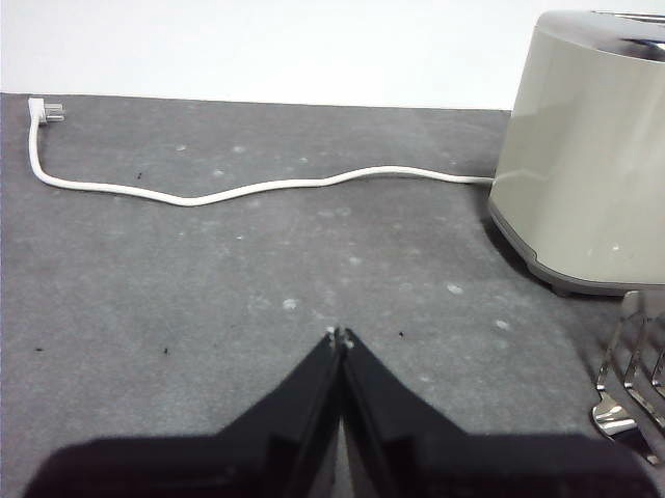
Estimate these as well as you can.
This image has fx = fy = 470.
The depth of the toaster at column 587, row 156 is 11.8 inches.
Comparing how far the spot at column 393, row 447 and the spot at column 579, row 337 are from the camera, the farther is the spot at column 579, row 337.
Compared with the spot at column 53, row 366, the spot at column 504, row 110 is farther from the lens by 20.1 inches.
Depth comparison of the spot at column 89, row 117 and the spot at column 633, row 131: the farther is the spot at column 89, row 117.
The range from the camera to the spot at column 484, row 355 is 11.7 inches.
